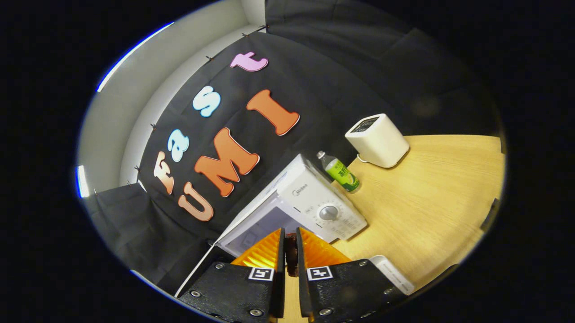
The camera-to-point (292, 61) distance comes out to 0.649 metres.
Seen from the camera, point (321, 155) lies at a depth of 0.473 metres.
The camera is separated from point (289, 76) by 0.673 metres.
